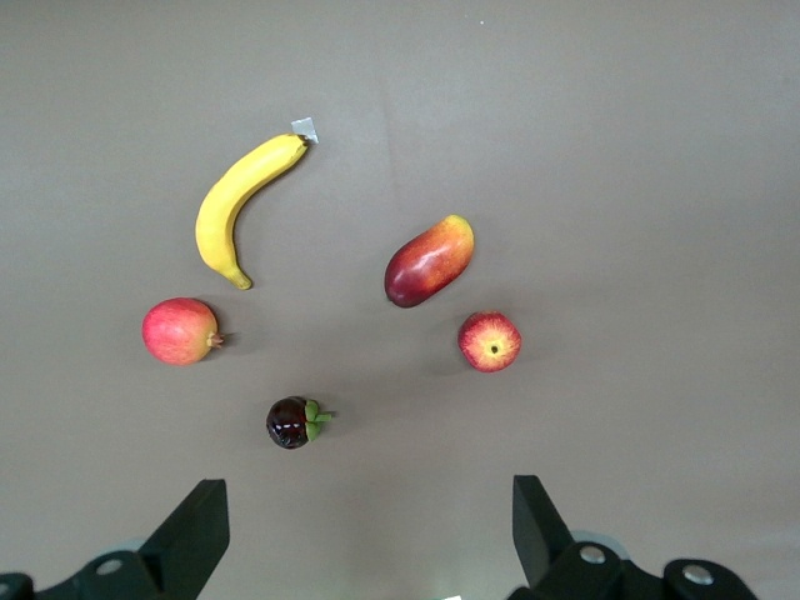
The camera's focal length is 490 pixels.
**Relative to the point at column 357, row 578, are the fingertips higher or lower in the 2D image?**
higher

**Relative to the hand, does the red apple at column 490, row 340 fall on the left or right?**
right

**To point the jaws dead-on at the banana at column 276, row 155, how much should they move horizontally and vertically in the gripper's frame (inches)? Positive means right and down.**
[-5.0, -7.5]

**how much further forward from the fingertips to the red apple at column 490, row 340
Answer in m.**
0.372

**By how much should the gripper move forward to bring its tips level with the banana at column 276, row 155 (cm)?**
37.4

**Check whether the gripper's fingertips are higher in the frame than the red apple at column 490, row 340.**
no

